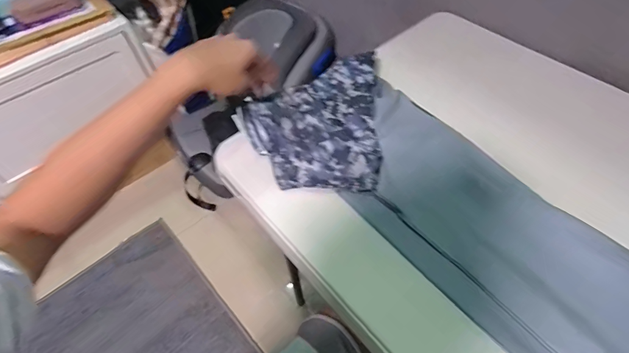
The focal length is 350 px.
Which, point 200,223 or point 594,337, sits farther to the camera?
point 200,223

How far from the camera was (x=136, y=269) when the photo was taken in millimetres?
1224

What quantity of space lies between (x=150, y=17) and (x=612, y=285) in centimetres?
123.0

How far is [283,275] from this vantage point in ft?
3.889

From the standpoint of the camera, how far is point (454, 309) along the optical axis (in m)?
0.484

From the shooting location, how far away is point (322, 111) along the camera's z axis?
22.26 inches

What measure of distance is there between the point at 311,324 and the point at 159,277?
810mm

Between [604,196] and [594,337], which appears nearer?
[594,337]

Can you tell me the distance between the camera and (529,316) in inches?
16.74

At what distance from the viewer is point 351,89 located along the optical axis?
0.584m

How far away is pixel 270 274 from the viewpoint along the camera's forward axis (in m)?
1.198

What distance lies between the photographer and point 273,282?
1.182 metres

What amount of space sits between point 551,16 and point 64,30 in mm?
1347

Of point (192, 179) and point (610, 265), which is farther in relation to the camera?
point (192, 179)

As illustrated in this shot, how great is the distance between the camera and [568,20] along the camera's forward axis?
0.962m

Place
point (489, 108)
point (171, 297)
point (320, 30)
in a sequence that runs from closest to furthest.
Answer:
point (489, 108) < point (320, 30) < point (171, 297)

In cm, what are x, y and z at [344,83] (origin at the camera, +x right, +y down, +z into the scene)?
(5.0, -15.8, 58.9)

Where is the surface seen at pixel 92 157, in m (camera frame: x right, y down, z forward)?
(-0.238, -0.020, 0.373)

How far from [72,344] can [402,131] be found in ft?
3.936

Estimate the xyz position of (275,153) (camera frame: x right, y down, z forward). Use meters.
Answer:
(-0.059, -0.034, 0.521)

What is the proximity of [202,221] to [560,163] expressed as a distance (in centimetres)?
113.9

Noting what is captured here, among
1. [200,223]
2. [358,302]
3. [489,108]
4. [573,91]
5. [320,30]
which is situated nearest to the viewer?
[358,302]

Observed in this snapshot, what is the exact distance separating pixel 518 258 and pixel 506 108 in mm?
356
